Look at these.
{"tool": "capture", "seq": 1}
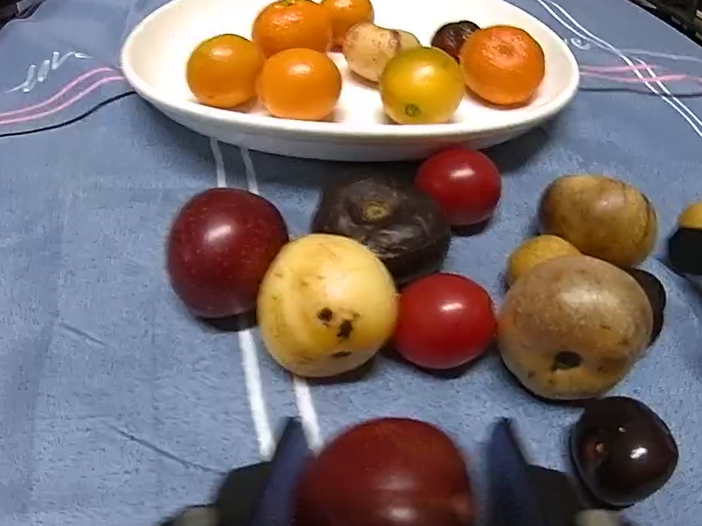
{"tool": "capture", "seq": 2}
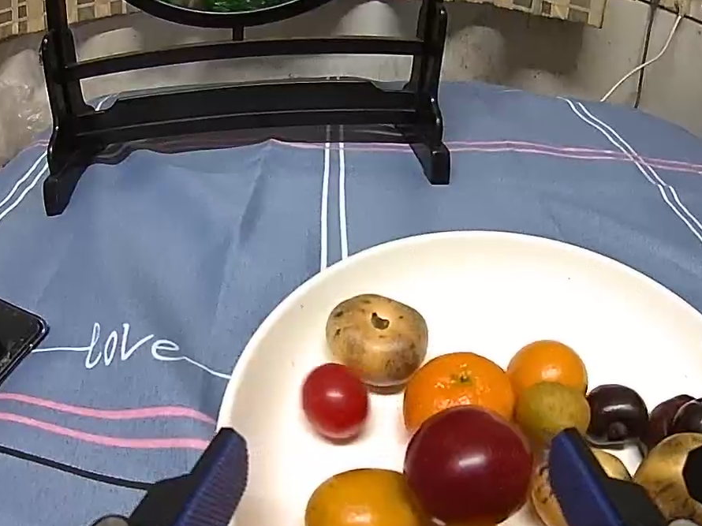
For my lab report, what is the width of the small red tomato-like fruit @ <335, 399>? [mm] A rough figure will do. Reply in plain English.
I'd say 27 millimetres.
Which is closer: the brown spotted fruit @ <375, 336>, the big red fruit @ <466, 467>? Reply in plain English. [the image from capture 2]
That's the big red fruit.
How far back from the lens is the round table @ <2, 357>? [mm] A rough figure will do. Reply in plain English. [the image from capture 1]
Somewhere near 124 millimetres.
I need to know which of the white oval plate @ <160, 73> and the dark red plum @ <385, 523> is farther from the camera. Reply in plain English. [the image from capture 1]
The white oval plate is deeper.
